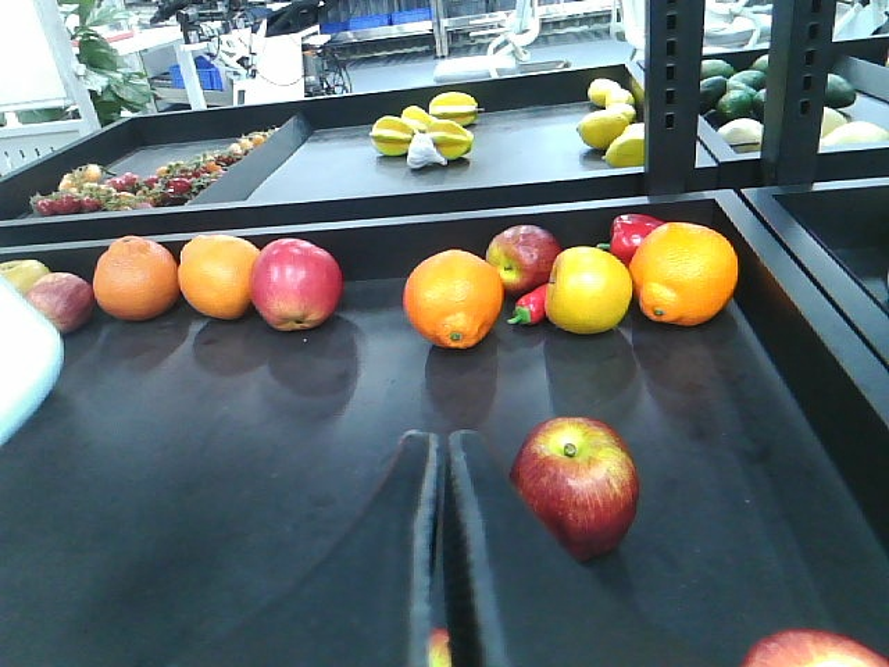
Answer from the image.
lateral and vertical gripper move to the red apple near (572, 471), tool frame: 77 millimeters to the right; 156 millimeters down
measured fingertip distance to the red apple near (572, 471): 291 millimeters
